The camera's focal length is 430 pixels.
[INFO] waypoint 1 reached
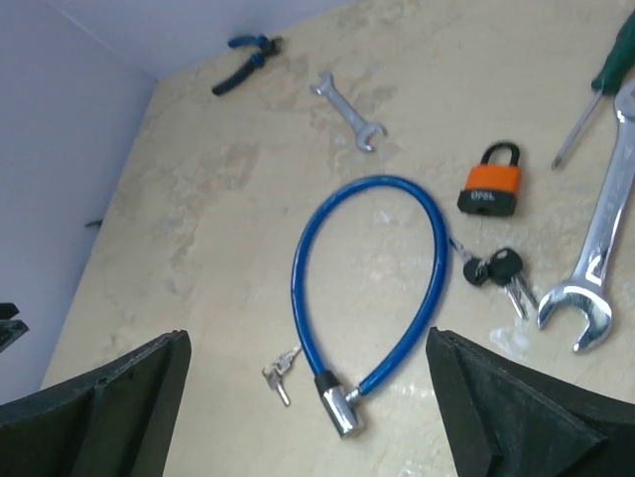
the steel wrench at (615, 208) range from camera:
32.6 cm.
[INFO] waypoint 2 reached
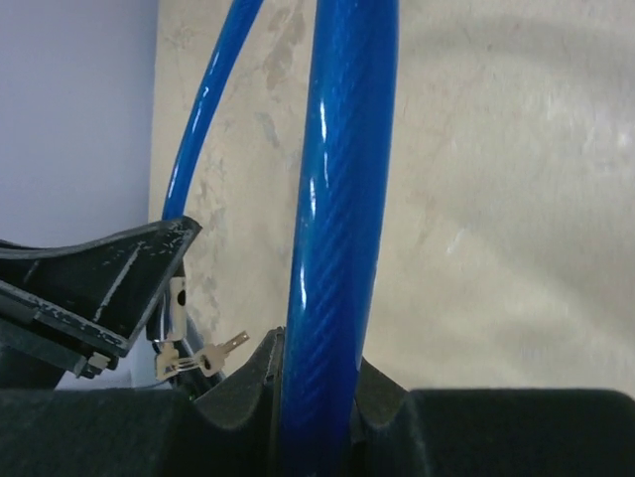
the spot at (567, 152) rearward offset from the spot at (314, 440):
9.2 cm.
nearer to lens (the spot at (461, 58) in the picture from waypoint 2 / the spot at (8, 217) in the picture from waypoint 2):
The spot at (461, 58) in the picture from waypoint 2.
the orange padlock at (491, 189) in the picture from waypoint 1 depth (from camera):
36.9 cm.
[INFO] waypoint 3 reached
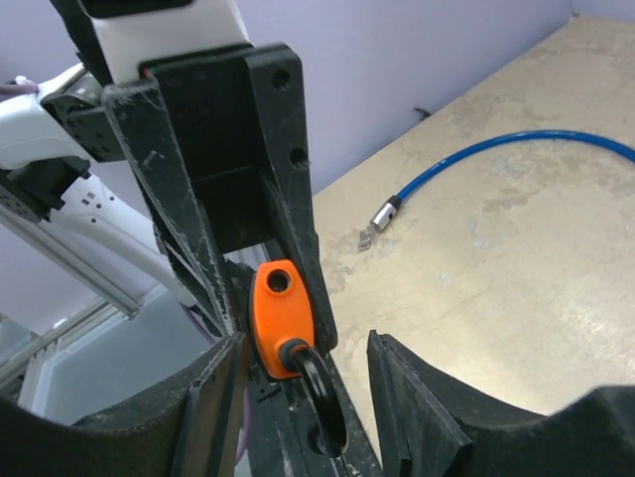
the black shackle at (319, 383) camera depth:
12.0 cm.
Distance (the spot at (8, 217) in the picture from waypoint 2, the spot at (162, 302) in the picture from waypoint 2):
42.7 cm.
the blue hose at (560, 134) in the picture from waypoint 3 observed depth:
62.5 cm.
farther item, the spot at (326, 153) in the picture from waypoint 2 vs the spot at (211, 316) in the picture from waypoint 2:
The spot at (211, 316) in the picture from waypoint 2.
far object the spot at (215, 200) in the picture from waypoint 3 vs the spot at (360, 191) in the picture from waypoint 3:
The spot at (360, 191) in the picture from waypoint 3.
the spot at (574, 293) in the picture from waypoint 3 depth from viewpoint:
47.1 cm.
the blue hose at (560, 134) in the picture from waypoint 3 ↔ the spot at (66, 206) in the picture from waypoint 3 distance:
65.9 cm.
